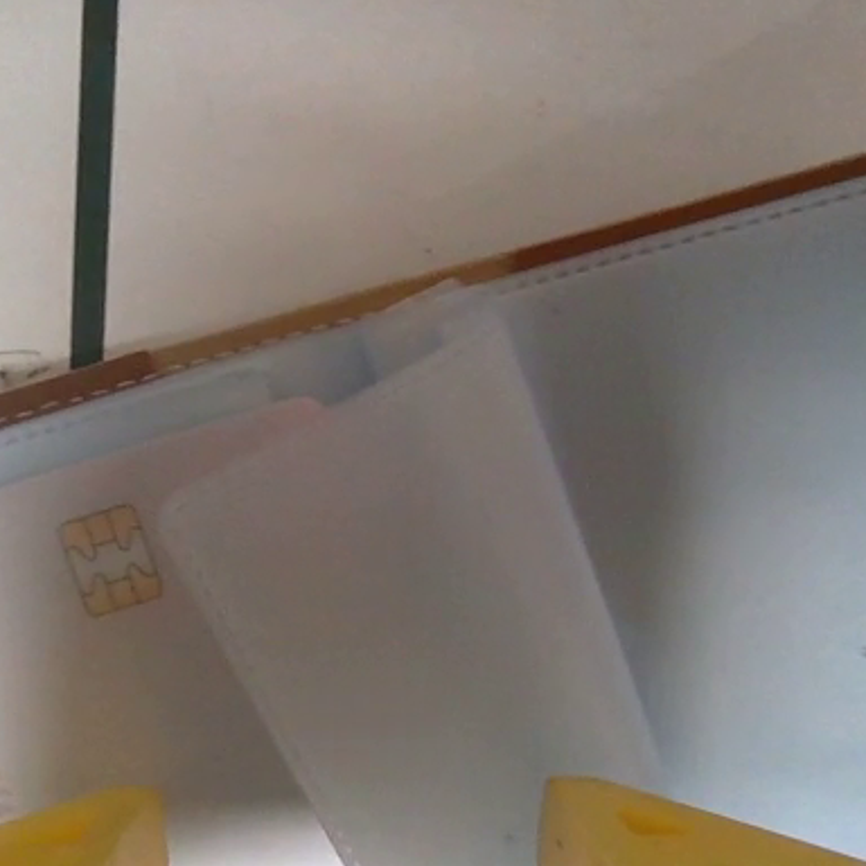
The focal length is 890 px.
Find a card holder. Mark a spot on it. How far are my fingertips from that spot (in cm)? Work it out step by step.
Where the fingertips would meet: at (352, 834), depth ≈ 9.3 cm
Card holder: at (386, 564), depth ≈ 9.2 cm
Ahead = object depth - fingertip depth = 9.2 - 9.3 = -0.1 cm
Right of the fingertips ≈ 0.3 cm
Down from the fingertips ≈ -2.8 cm
Total distance = sqrt(ahead^2 + right^2 + down^2) = sqrt((-0.1)^2 + 0.3^2 + (-2.8)^2) = 2.8 cm
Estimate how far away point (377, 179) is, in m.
0.10
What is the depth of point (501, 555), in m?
0.09
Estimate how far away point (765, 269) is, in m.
0.09
